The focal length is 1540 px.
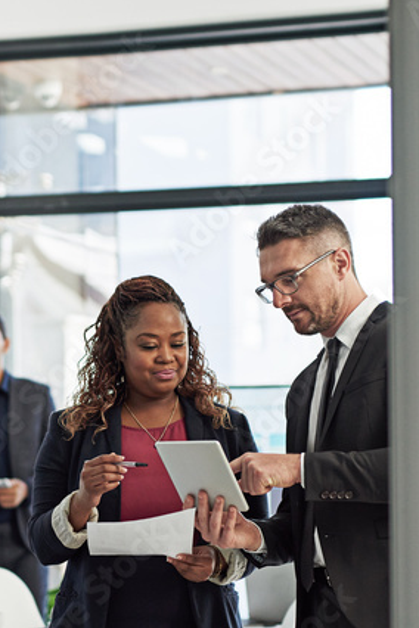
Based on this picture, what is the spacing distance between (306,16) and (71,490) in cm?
445

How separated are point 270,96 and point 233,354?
1273 mm

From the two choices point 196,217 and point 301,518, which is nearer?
point 301,518

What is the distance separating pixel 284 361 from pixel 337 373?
163 inches

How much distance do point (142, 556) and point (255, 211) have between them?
4.40 meters

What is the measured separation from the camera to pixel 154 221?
7746 millimetres

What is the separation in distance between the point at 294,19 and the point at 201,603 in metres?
4.67

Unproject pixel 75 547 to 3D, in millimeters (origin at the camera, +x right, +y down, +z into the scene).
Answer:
(-293, 514, 3349)

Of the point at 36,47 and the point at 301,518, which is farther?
the point at 36,47

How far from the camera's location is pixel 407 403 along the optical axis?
228 cm

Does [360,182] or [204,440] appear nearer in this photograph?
[204,440]

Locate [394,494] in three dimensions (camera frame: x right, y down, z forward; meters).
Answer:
(0.27, 0.27, 2.28)

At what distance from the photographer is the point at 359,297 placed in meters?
3.41

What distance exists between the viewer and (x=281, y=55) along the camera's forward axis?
760 centimetres

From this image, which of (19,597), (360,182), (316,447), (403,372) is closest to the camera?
(403,372)

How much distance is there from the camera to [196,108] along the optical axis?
7.76 metres

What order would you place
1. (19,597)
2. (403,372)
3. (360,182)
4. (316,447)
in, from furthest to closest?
(360,182)
(19,597)
(316,447)
(403,372)

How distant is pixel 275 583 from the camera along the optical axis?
6.01m

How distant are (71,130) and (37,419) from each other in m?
1.80

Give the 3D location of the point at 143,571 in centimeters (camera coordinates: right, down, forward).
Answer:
(-14, 57, 335)

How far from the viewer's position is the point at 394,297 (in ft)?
7.62

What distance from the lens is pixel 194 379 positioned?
138 inches

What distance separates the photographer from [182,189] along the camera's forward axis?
25.2 feet
